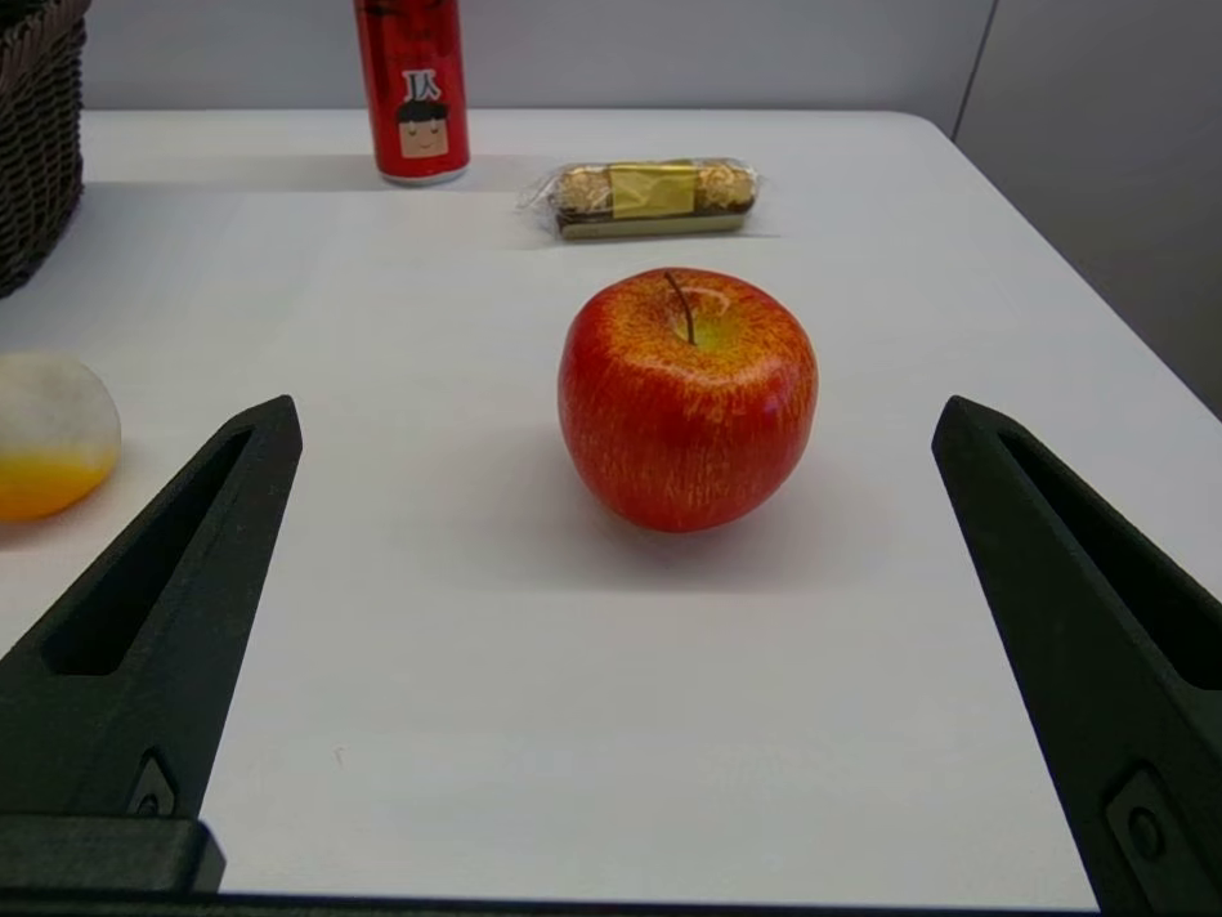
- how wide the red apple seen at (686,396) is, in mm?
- roughly 79 mm
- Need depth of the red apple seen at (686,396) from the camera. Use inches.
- roughly 9 in
